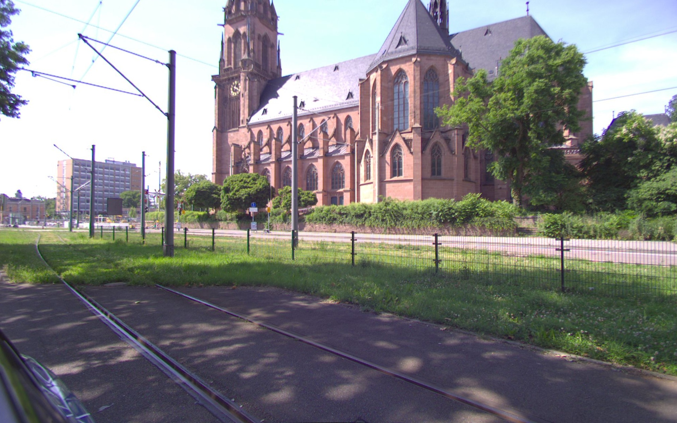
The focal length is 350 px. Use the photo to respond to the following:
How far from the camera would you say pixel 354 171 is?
5578 cm

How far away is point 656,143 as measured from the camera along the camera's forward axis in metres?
28.0

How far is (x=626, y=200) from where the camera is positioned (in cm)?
2859

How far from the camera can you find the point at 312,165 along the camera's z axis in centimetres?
5988

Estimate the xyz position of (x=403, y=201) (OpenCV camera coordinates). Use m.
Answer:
(8.15, -0.98, 40.58)

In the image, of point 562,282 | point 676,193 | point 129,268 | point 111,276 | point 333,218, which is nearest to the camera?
point 562,282

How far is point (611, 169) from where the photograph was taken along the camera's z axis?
31.4m

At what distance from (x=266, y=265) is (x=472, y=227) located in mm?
22909

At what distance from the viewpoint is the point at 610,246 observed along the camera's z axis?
815 inches

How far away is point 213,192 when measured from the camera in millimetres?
57805

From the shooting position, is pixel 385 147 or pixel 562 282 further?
pixel 385 147

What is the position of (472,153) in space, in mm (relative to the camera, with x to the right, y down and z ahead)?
(17056, -6732, 43082)

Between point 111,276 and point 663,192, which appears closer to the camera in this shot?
point 111,276

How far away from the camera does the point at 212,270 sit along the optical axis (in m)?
9.44

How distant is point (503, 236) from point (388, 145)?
1788cm

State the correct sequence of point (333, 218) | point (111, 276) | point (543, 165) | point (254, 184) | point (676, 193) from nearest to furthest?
point (111, 276), point (676, 193), point (543, 165), point (333, 218), point (254, 184)

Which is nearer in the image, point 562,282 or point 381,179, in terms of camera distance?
point 562,282

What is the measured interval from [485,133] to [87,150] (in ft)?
112

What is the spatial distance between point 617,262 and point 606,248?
30.4 feet

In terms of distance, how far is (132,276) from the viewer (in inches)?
353

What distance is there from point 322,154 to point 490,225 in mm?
34170

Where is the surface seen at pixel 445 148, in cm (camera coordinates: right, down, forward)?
(1288, -692, 4037)

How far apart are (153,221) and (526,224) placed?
216ft
